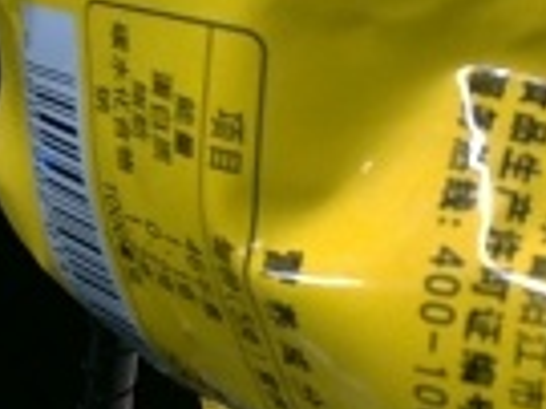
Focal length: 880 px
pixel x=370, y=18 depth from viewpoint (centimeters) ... 7
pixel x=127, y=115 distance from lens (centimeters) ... 8
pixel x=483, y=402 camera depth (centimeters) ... 6
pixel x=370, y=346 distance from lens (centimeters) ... 6
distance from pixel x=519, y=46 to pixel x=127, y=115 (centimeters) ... 3
